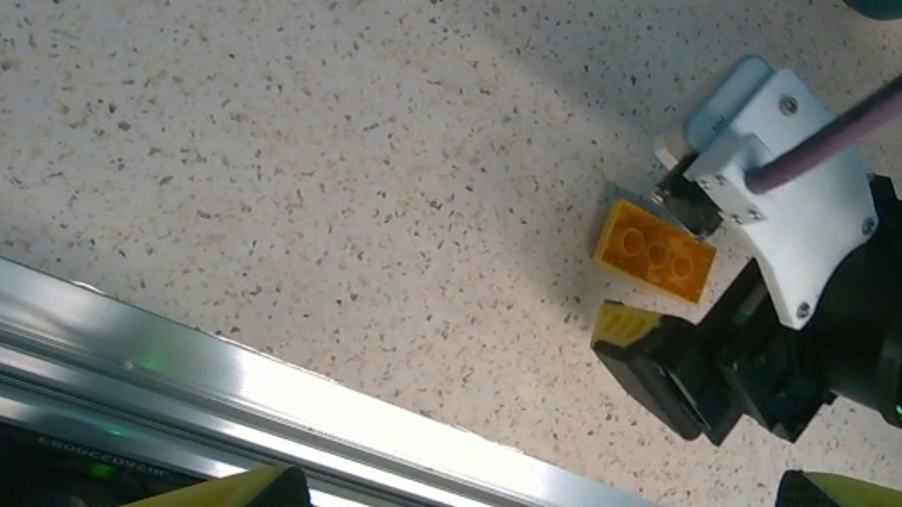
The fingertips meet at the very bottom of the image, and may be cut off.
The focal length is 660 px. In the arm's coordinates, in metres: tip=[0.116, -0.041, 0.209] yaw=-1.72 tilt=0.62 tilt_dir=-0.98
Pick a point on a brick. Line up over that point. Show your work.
Brick: at (657, 251)
Spot straight below the gripper: (317, 316)
Error right in the image ~ 0.155 m
Error up in the image ~ 0.023 m
Image right, in the arm's axes = (cos(yaw), sin(yaw)) = (cos(-1.72), sin(-1.72)) = (-0.149, -0.989)
Image up, in the arm's axes = (-sin(yaw), cos(yaw)) = (0.989, -0.149)
Move = error right * image right + error up * image up = 0.155 * (-0.149, -0.989) + 0.023 * (0.989, -0.149) = (0.000, -0.157) m
New position = tip + move = (0.116, -0.041) + (0.000, -0.157) = (0.116, -0.198) m
Length of the move = sqrt(0.000**2 + (-0.157)**2) = 0.157 m
Lined up before moving (within 0.02 m)? 0.157 >= 0.02, so no
